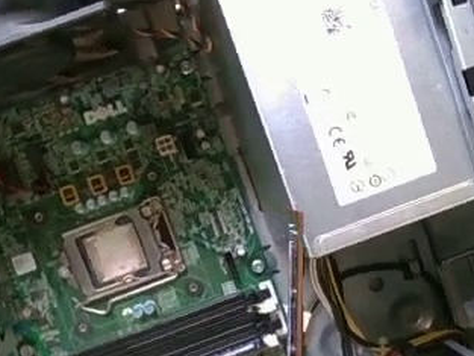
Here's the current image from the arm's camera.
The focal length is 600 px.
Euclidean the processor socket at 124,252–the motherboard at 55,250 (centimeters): 4
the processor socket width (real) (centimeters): 7
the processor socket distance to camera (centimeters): 38
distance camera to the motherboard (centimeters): 38
